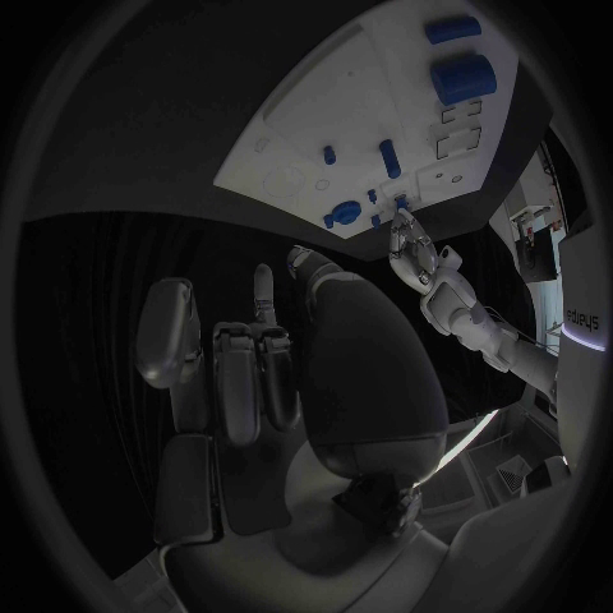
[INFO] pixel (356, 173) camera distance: 211 millimetres.
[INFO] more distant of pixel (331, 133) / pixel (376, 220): Pixel (376, 220).
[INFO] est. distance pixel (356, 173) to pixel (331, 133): 81 millimetres.
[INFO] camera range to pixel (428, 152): 177 millimetres.
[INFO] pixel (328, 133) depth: 145 millimetres.
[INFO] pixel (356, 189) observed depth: 270 millimetres.
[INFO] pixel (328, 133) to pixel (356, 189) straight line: 144 millimetres.
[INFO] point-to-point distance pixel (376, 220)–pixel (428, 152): 190 millimetres.
